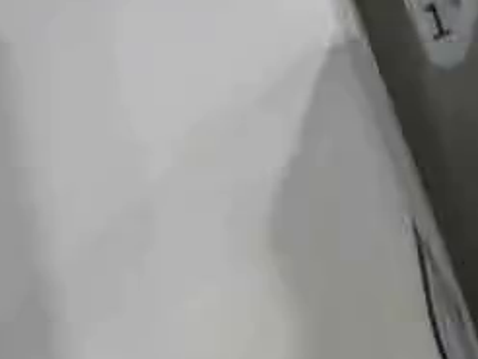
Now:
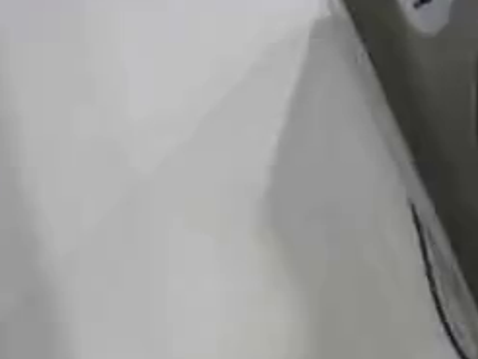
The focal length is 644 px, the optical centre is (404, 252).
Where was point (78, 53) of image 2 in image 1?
[94, 61]
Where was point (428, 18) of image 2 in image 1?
[446, 51]
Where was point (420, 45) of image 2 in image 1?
[437, 77]
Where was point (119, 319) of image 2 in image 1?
[116, 327]
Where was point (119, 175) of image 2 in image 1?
[126, 184]
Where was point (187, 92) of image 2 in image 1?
[199, 105]
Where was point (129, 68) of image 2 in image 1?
[143, 79]
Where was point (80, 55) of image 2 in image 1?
[96, 63]
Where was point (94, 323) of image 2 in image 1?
[90, 329]
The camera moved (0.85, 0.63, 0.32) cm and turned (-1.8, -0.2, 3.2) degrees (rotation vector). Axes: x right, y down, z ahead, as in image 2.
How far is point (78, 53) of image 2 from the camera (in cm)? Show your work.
In image 1: (94, 61)
Lens distortion: small
Without the rotation = (94, 61) rotated by (1.8, 0.2, -3.2) degrees = (83, 57)
Disparity in x = 83 − 78 = 5 px, too small to triangulate
Depth ≈ 123.2 cm
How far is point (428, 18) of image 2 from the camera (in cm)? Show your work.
In image 1: (446, 51)
Lens distortion: small
Without the rotation = (446, 51) rotated by (1.8, 0.2, -3.2) degrees = (437, 26)
Disparity in x = 437 − 428 = 9 px, too small to triangulate
Depth ≈ 60.6 cm
